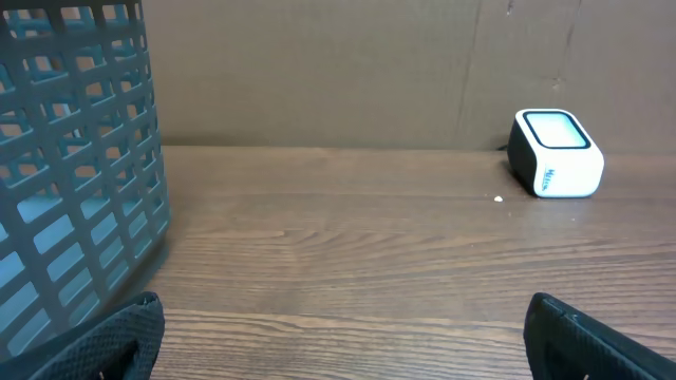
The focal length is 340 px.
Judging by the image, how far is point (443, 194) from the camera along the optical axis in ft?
1.55

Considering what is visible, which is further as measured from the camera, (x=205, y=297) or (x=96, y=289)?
(x=205, y=297)

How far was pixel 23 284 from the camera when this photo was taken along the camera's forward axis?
0.19 meters

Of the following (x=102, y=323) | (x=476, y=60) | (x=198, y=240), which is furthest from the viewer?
(x=476, y=60)

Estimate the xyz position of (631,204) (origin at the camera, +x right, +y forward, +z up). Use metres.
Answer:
(0.389, 0.452, -0.018)

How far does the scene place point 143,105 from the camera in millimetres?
288

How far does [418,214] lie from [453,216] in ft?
0.14

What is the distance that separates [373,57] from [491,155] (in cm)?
26.1

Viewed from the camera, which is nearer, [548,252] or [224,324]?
[224,324]

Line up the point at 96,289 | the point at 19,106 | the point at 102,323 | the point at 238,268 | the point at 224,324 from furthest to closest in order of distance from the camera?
the point at 238,268 > the point at 224,324 > the point at 96,289 > the point at 19,106 > the point at 102,323

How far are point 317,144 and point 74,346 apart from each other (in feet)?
1.91

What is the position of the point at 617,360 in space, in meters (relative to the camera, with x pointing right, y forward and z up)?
(0.053, 0.065, -0.032)

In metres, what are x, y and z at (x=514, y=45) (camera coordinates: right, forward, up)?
(0.273, 0.530, 0.226)

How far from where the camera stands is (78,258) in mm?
230

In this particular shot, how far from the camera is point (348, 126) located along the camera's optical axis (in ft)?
2.01

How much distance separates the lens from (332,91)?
0.58 m

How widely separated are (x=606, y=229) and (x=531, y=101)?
25.5cm

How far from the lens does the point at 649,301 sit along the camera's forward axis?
0.31 metres

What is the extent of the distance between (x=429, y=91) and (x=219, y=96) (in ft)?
1.19

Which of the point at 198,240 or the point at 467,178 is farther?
the point at 467,178

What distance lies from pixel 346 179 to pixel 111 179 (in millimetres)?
318

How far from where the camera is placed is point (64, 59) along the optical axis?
0.20 m

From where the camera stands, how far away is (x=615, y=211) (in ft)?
1.43
